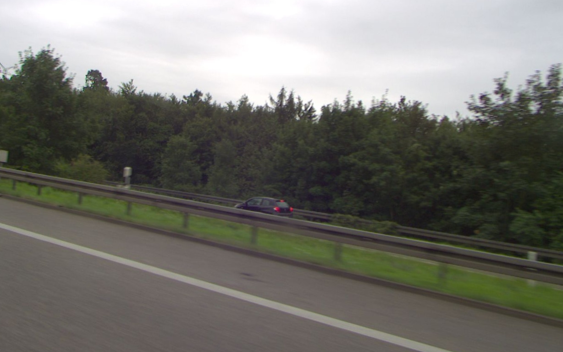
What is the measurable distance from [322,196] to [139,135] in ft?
104

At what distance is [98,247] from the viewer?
25.0 feet

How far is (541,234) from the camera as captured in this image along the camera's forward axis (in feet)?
74.1

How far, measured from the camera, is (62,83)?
25151 mm

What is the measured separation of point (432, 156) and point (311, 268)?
24.5m

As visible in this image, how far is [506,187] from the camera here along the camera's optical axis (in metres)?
25.6

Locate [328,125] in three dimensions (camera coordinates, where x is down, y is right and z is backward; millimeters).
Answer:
(-3733, 3547, -35417)

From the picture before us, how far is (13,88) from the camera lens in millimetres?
23980

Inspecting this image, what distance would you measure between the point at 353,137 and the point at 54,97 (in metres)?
21.2

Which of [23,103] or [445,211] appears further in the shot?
[445,211]

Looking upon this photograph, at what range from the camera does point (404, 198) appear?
3446cm

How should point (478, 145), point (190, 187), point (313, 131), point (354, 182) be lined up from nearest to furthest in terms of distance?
1. point (478, 145)
2. point (354, 182)
3. point (313, 131)
4. point (190, 187)

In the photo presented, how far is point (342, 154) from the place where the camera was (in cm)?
3559

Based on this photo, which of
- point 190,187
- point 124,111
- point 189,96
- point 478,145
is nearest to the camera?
point 478,145

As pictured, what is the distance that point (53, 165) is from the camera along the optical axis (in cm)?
2387

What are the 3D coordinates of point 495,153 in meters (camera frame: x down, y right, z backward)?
(-1.34, 13.03, -29.30)

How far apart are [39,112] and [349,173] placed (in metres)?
21.3

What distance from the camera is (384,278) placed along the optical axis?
8475 mm

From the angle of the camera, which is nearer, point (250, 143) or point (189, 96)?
point (250, 143)

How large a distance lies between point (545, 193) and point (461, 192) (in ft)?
21.5

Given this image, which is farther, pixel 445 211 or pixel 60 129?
pixel 445 211

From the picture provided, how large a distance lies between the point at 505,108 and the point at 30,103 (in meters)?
27.0

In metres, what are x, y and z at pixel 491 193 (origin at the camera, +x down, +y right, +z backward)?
(0.91, 11.07, -25.28)
